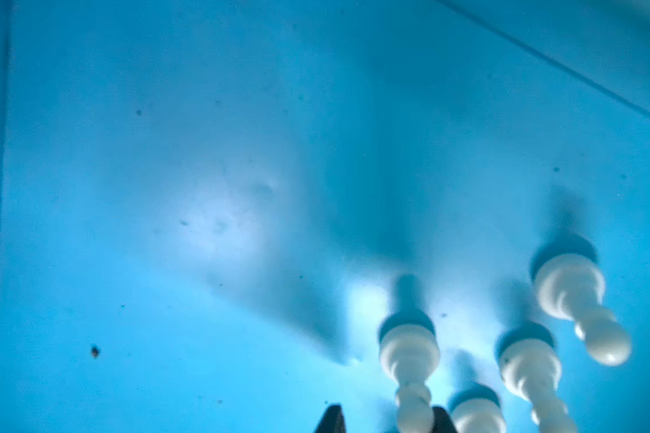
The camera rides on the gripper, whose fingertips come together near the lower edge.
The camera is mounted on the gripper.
<question>How far are the fingers' ends from the white pawn located at column 567, row 279? I need it in inches. Number only.</question>
<answer>2.2</answer>
